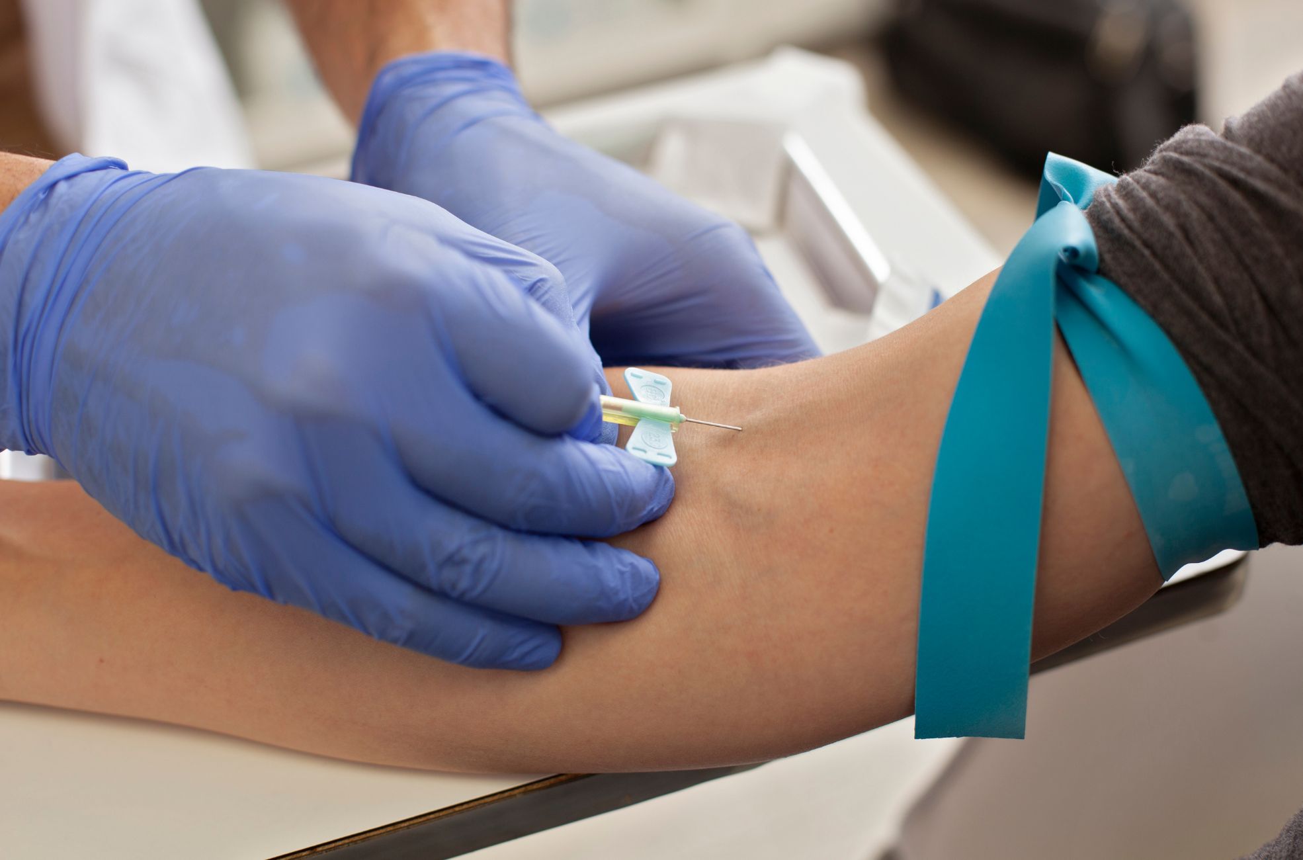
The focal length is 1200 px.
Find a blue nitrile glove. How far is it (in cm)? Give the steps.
Position in the image: (576, 217)
Opposite edges: (373, 85), (799, 358)
Size in the image = √((799 − 373)² + (358 − 85)²) = 506 px
Real size ≈ 14.3 cm
Distance from the camera = focal length × real size ÷ size in the image = 1200 × 14.3 ÷ 506 = 33.9 cm
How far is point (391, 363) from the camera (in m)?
0.254
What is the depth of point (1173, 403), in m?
0.240
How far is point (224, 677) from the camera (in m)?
0.284
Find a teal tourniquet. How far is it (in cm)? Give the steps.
Position in the image: (1016, 447)
Opposite edges: (969, 732), (1110, 177)
Size in the image = √((1110 − 969)² + (732 − 177)²) = 573 px
Real size ≈ 11.9 cm
Distance from the camera = focal length × real size ÷ size in the image = 1200 × 11.9 ÷ 573 = 24.9 cm
